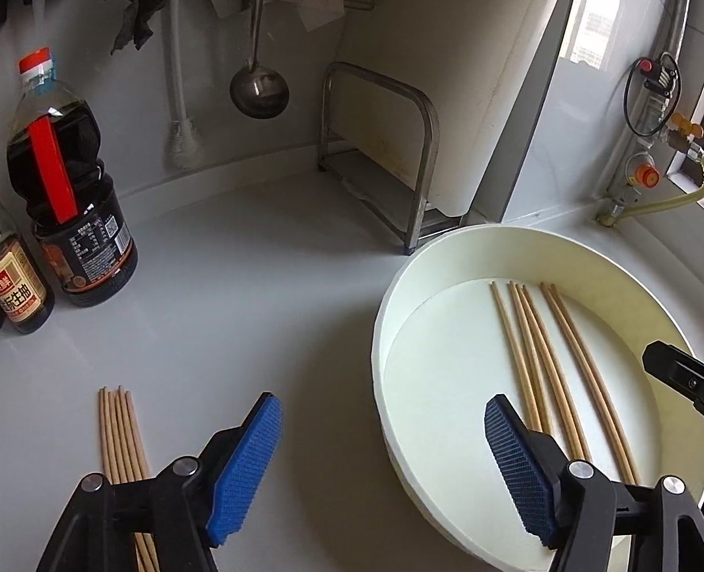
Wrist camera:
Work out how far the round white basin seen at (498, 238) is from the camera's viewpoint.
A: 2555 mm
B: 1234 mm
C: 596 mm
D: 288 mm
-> D
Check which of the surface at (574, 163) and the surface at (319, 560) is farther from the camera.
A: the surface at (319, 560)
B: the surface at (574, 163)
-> B
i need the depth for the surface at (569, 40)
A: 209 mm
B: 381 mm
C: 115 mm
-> A
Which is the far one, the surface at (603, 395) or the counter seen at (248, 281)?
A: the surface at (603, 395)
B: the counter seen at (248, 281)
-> B
